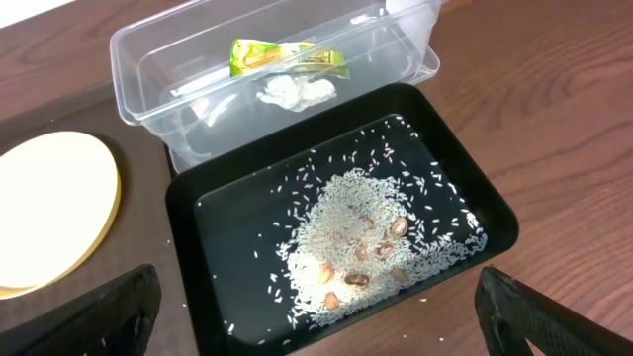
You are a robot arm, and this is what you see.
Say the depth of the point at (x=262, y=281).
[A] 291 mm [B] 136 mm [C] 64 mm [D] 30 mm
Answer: [A]
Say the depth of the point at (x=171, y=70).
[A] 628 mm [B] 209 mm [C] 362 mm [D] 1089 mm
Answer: [C]
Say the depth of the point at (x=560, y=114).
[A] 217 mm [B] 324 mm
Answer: [B]
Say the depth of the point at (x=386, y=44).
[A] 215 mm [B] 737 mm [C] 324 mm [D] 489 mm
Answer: [C]
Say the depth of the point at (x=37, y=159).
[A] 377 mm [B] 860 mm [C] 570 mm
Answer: [A]
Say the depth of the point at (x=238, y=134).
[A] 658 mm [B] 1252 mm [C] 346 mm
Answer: [C]
